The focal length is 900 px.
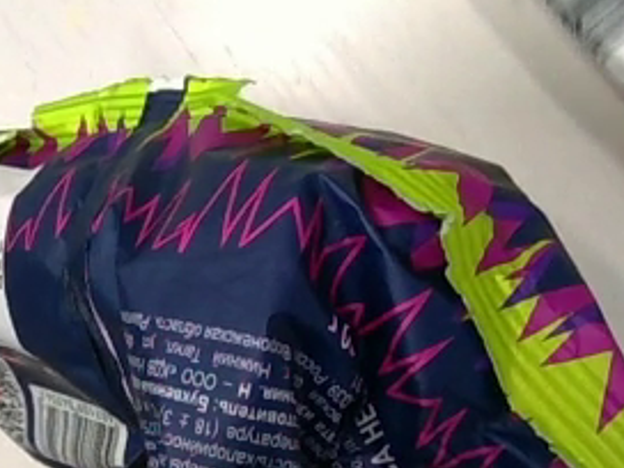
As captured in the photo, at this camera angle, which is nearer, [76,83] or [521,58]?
[521,58]

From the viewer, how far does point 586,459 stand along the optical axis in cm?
10.9

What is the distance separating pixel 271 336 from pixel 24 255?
51 millimetres

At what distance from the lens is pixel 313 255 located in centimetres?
11.4

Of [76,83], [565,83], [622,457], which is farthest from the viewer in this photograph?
[76,83]

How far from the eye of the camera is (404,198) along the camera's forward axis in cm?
11.8

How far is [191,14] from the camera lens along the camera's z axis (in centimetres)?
26.5

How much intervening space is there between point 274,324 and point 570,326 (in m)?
0.04

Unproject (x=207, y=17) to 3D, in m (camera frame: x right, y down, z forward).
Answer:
(-0.030, -0.060, 0.262)

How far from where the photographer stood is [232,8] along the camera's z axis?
0.26 metres

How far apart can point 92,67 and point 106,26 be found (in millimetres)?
13

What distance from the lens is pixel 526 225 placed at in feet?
0.40

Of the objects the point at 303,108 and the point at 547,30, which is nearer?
the point at 547,30

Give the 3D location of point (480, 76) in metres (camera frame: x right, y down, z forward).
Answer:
(0.039, -0.035, 0.217)

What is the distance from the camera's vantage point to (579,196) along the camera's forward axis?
0.663ft

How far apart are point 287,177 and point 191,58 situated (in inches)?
6.14

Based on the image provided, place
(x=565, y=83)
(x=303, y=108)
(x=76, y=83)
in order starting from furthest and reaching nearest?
(x=76, y=83)
(x=303, y=108)
(x=565, y=83)

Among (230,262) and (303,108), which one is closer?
(230,262)

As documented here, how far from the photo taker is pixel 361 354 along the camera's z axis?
0.12 m

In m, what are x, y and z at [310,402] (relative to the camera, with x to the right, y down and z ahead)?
(0.000, 0.021, 0.113)

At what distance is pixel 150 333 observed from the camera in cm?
11.4

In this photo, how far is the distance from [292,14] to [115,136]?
10.8cm
